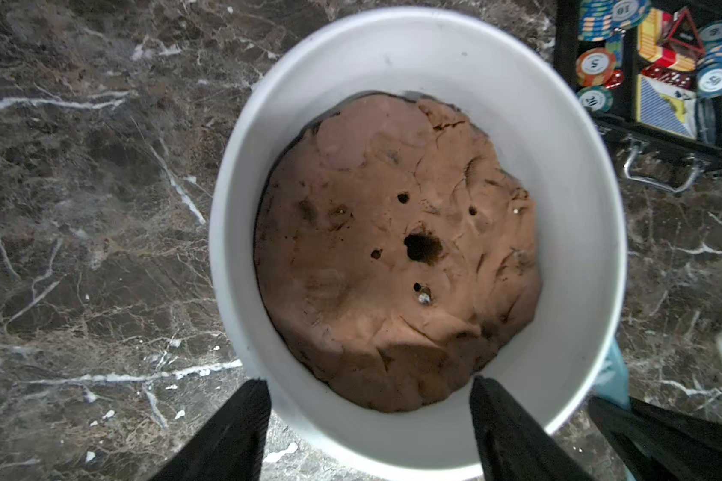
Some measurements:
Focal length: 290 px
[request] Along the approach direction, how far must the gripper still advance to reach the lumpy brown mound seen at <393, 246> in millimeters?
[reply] 81 millimetres
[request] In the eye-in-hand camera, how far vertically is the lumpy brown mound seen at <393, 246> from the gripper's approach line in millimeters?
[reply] Up: 5 millimetres
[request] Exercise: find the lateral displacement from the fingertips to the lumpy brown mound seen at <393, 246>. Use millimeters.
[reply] Right: 13 millimetres
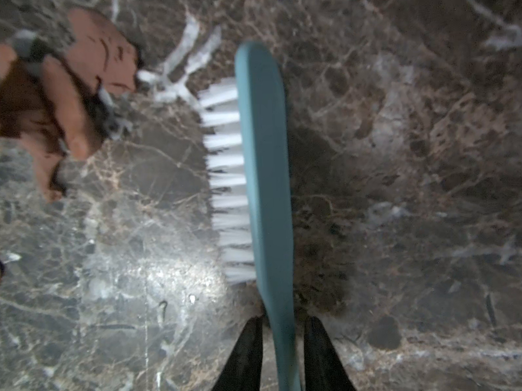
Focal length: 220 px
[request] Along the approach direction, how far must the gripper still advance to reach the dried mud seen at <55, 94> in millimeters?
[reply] 28 millimetres
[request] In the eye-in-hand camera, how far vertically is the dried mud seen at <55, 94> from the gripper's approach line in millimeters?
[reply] Up: 84 millimetres
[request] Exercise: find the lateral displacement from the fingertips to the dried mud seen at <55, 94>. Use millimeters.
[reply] Left: 86 millimetres
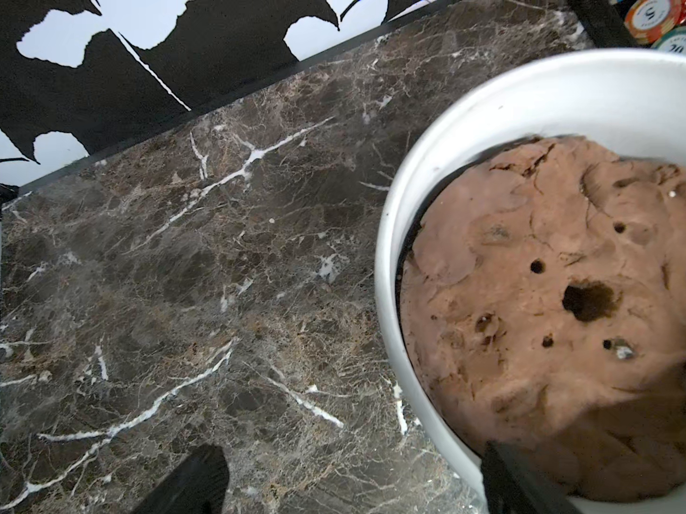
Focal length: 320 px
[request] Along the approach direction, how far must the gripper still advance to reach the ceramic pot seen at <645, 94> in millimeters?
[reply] 114 millimetres
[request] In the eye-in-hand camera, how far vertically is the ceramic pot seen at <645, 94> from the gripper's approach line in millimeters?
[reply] Up: 92 millimetres
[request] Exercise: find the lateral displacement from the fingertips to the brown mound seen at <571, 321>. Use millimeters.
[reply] Right: 109 millimetres
